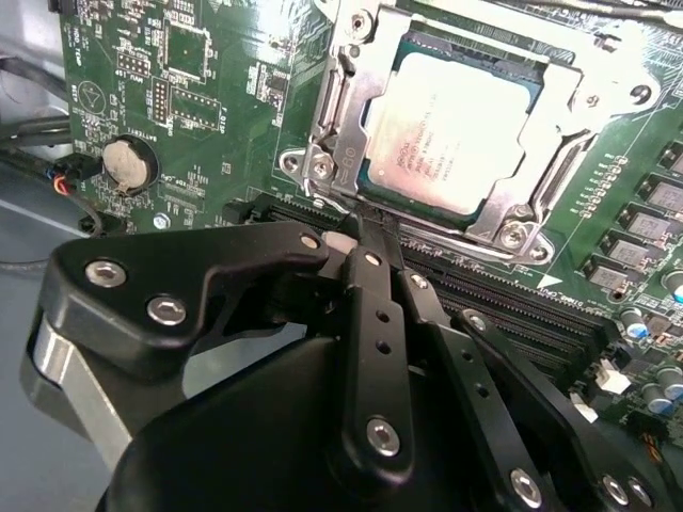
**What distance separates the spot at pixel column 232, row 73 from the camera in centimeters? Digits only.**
14.5

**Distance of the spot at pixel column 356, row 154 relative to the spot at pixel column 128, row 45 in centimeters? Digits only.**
9.2

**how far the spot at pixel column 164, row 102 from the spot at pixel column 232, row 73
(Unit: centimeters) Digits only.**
3.1

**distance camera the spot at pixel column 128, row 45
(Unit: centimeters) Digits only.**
15.0

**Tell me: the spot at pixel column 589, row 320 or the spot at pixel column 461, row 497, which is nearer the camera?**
spot at pixel column 461, row 497

